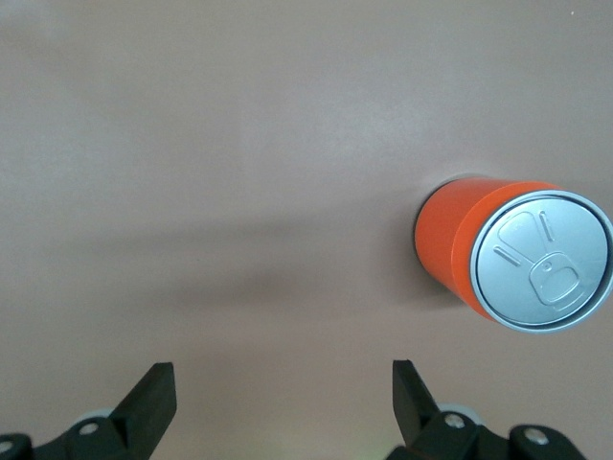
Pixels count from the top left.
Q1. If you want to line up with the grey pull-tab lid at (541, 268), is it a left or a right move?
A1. Confirmed: right.

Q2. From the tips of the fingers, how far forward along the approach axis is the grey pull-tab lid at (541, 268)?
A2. 24.5 cm ahead.

